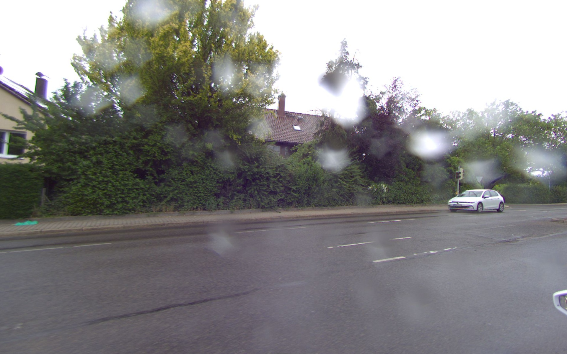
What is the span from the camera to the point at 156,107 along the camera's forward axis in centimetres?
1279

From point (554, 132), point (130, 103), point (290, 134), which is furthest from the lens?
point (554, 132)

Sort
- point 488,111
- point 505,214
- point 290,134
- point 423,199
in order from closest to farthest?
point 505,214, point 423,199, point 290,134, point 488,111

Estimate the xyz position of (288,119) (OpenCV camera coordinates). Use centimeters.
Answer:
(32, -609, 3092)

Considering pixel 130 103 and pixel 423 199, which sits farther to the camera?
pixel 423 199

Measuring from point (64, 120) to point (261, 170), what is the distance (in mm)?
8727

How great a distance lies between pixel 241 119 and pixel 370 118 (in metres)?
8.99

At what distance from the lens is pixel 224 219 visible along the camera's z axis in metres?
12.3

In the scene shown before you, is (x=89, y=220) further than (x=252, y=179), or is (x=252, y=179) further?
(x=252, y=179)

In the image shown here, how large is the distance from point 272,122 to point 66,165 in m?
20.0

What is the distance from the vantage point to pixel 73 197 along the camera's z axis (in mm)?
11341

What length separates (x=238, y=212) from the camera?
14202mm

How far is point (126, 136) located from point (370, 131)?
14.4 meters

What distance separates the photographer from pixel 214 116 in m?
13.6

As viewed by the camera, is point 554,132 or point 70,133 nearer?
point 70,133

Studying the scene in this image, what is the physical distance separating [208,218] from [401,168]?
47.9ft

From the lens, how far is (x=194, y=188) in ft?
45.3

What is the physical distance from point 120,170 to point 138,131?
5.90 ft

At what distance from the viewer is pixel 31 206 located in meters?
10.7

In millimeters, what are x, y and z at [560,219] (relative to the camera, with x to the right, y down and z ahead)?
(11591, 1635, 12259)

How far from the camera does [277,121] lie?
2991cm

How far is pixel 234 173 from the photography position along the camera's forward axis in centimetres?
1496

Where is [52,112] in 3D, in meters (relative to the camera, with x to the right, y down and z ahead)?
(-8.55, -2.34, 10.67)
